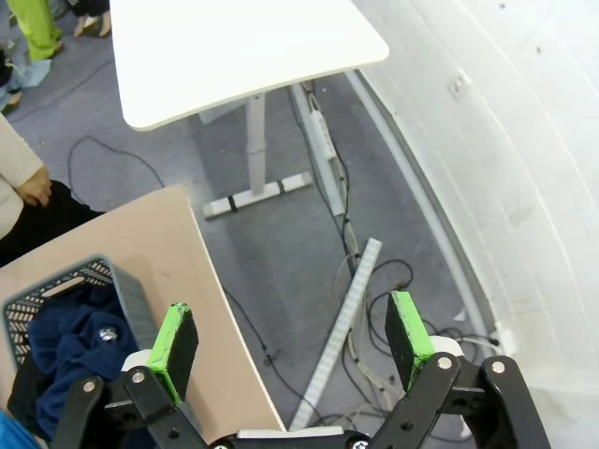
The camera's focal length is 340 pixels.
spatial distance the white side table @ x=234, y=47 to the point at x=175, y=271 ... 493 mm.
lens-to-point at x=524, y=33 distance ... 718 mm.
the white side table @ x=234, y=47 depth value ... 661 mm.
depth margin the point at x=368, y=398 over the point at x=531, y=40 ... 641 mm.
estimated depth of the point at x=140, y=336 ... 388 mm.
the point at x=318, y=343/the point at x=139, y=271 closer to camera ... The point at x=139, y=271.
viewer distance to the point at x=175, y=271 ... 521 mm.
